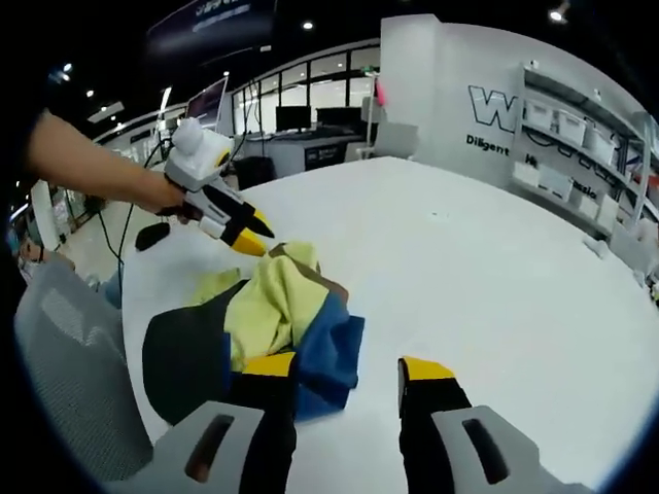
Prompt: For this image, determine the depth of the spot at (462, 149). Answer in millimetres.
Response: 2025

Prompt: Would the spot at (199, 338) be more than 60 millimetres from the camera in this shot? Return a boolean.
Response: True

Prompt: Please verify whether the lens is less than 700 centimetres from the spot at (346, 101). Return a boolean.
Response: True

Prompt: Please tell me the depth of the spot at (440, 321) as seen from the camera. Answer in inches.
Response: 8.5

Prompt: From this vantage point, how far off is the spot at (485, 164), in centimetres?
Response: 192.3

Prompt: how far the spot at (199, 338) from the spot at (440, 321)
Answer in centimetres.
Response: 23.2

